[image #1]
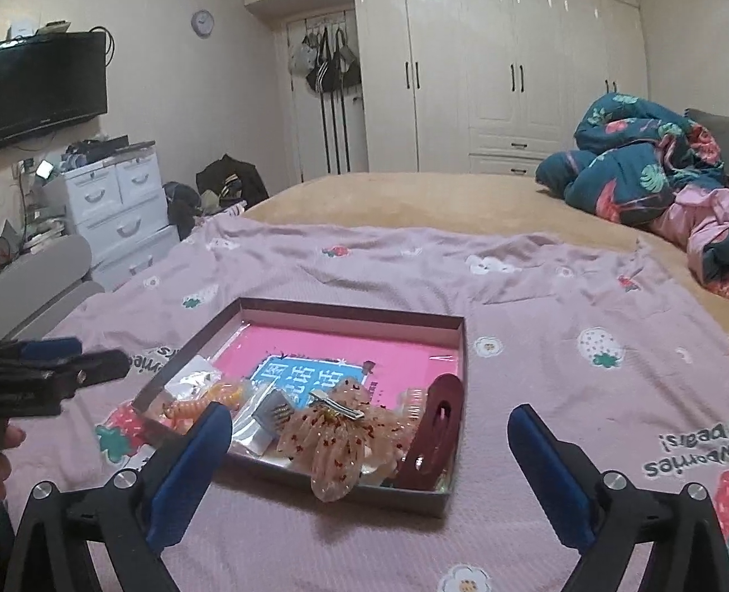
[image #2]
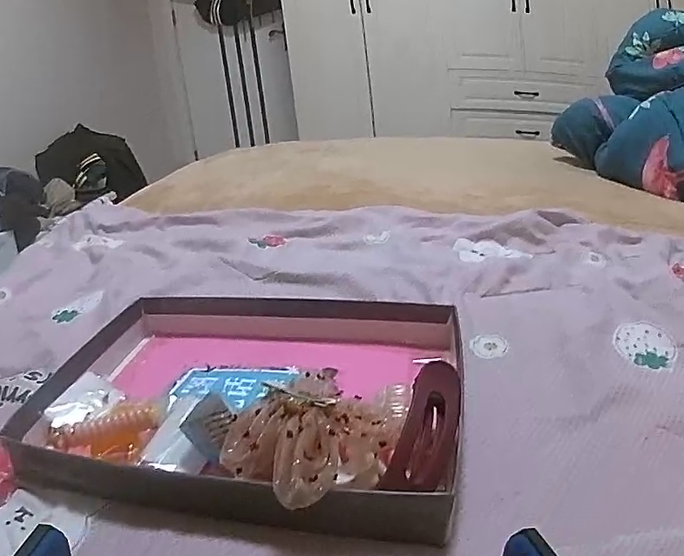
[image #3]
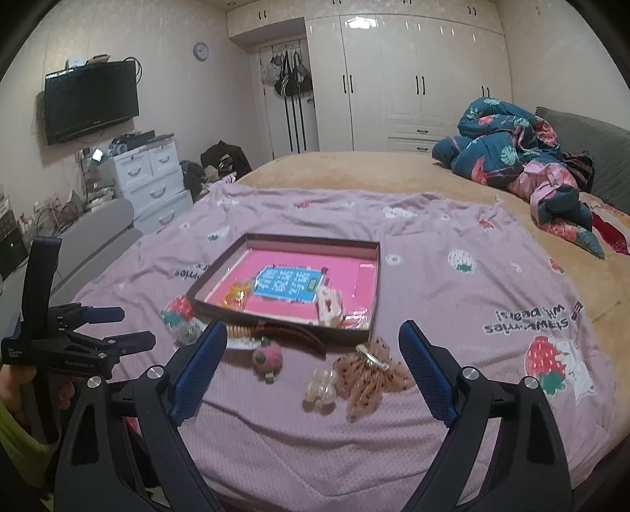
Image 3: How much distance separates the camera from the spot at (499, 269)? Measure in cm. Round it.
38 cm

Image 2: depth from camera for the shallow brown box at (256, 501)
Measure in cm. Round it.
26 cm

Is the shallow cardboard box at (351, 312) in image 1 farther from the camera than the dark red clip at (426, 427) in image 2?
yes

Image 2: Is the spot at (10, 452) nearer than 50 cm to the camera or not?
yes

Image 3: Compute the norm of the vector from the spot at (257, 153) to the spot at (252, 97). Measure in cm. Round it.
87 cm

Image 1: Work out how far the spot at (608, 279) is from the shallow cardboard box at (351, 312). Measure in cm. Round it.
44 cm

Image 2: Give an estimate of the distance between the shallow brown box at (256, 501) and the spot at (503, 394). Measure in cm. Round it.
20 cm

